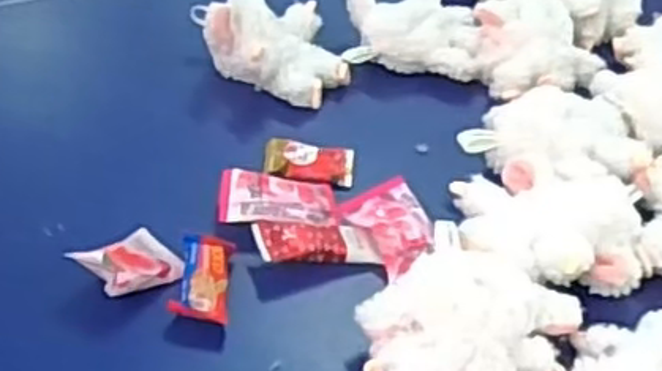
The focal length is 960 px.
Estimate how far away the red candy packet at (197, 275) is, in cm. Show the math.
Opposite edges: (215, 236), (196, 319)
Actual size ~ 5.3 cm
Apparent size = sqrt((215 - 196)**2 + (319 - 236)**2) = 85 px
Distance from the camera = focal length * actual size / apparent size = 960 * 5.3 / 85 = 59.9 cm
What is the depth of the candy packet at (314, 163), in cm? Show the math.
Opposite edges: (264, 155), (353, 169)
Actual size ~ 6.5 cm
Apparent size = sqrt((353 - 264)**2 + (169 - 155)**2) = 90 px
Distance from the camera = focal length * actual size / apparent size = 960 * 6.5 / 90 = 69.3 cm
